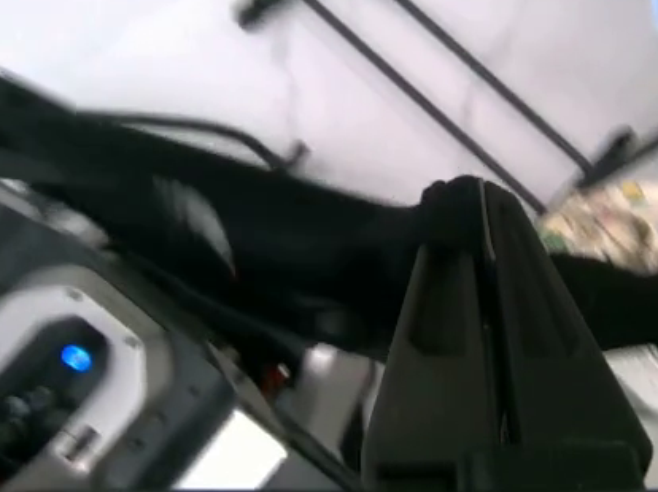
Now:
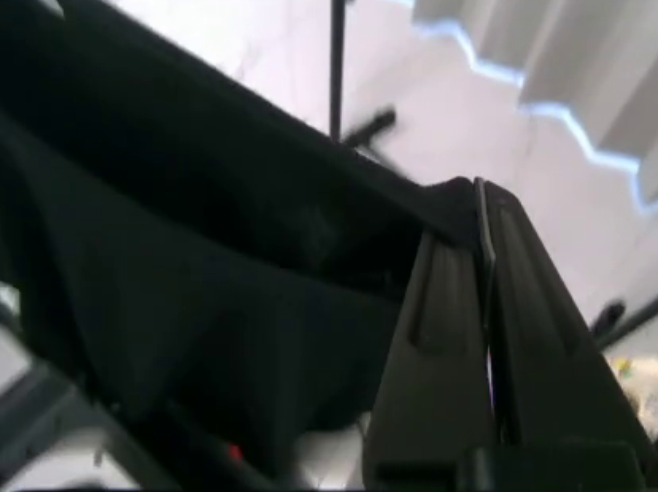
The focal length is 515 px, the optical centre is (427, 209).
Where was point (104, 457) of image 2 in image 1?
[82, 299]
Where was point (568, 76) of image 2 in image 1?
out of view
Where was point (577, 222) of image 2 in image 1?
[590, 43]
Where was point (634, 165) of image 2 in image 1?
out of view
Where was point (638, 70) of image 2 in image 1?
out of view
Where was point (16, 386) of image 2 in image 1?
out of view
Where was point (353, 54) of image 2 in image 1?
out of view
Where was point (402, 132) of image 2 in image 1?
out of view
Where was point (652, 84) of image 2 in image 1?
out of view
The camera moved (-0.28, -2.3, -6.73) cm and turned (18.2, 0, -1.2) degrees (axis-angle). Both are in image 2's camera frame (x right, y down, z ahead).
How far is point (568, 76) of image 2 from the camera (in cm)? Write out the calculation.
Same point in image 1: out of view, so can't triangulate
Depth ≈ 131.6 cm
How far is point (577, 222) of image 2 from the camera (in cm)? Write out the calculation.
Same point in image 1: (590, 43)
Lens distortion: small
Corrected for the turn = (590, 43) rotated by (-18.2, 0, 1.2) degrees = (584, 215)
Disparity in x = 584 - 577 = 7 px, too small to triangulate
Depth ≈ 126.0 cm
